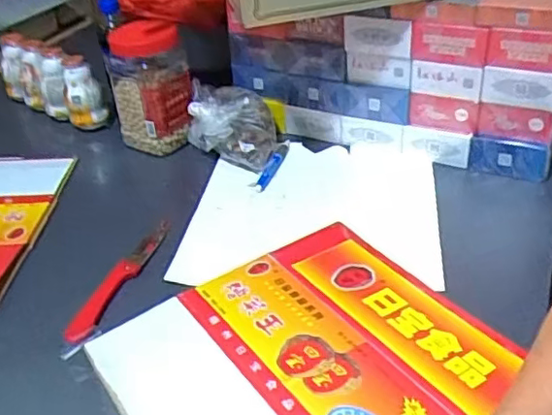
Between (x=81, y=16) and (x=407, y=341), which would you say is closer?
(x=407, y=341)

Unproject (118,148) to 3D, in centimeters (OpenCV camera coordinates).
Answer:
(-24.2, -9.1, 94.7)

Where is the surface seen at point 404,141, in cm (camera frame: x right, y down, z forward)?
(17.4, -9.0, 83.3)

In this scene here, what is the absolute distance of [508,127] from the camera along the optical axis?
2.510 feet

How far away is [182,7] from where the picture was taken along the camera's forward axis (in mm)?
988

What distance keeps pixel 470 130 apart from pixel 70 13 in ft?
5.115

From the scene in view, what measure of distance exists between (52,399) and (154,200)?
378mm

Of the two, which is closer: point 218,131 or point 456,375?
point 456,375

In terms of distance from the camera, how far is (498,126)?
0.771 meters

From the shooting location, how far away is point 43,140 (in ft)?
3.420

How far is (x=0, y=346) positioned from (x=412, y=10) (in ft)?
1.942

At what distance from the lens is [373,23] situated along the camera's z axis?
30.58 inches

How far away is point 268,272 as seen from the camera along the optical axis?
0.647 metres

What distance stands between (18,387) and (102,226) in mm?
284

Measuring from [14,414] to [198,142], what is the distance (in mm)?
446

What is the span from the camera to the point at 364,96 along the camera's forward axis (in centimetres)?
83.3

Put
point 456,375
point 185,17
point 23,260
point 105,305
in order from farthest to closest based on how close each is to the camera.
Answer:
point 185,17
point 23,260
point 105,305
point 456,375

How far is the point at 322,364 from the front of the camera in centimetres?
53.6

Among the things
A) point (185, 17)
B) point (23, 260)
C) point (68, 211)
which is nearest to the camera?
point (23, 260)

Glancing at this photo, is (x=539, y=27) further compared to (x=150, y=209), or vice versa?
(x=150, y=209)

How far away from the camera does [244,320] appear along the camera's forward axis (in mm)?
589

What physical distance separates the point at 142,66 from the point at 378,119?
0.333m

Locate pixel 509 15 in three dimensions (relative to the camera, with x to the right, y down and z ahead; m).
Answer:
(0.273, -0.225, 0.715)
